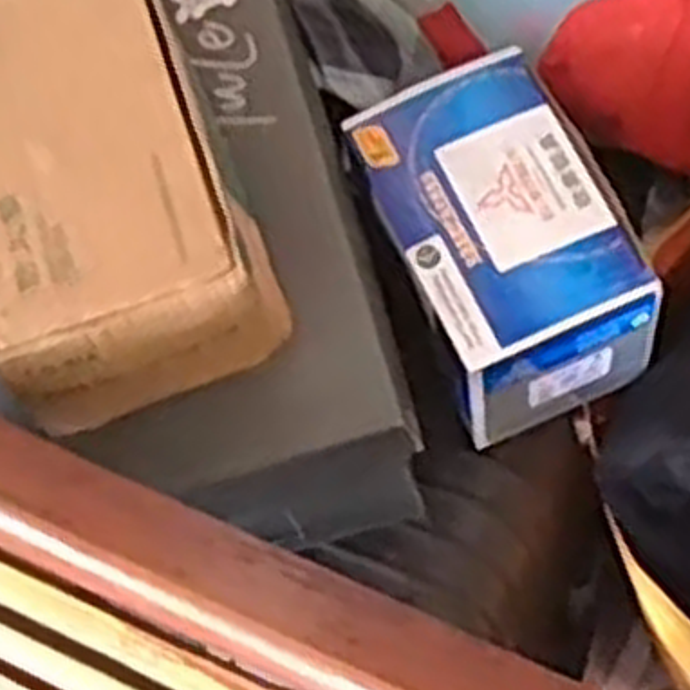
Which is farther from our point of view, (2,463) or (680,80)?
(680,80)

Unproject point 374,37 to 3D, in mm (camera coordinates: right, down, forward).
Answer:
(15, -150, 685)

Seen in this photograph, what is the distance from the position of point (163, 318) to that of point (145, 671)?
12.6 cm

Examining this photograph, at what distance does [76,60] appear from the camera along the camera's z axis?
0.540 m

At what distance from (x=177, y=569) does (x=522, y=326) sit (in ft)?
0.633

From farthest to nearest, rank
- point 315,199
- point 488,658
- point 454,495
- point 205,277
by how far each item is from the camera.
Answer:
point 454,495
point 315,199
point 205,277
point 488,658

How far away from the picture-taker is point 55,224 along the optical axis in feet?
1.667

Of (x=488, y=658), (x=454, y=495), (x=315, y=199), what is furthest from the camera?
(x=454, y=495)

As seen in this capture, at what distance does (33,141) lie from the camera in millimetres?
526

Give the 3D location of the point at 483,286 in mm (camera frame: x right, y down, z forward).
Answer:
(57, -24, 570)

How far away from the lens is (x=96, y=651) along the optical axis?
45.4cm

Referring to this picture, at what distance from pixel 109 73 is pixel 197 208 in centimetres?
7.0

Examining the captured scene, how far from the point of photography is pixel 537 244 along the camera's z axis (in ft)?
1.886

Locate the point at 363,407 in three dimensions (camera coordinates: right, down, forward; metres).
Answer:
(0.007, 0.024, 0.531)

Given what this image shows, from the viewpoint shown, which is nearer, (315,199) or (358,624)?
(358,624)

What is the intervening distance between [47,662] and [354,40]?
358 millimetres

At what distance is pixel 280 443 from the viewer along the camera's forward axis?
21.05 inches

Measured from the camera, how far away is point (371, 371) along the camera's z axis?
0.535 meters

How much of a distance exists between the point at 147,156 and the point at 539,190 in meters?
0.169

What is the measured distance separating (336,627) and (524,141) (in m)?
0.246

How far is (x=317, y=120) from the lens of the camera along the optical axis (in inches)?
23.47

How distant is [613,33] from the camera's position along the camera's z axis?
615 millimetres

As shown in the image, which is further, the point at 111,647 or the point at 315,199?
the point at 315,199
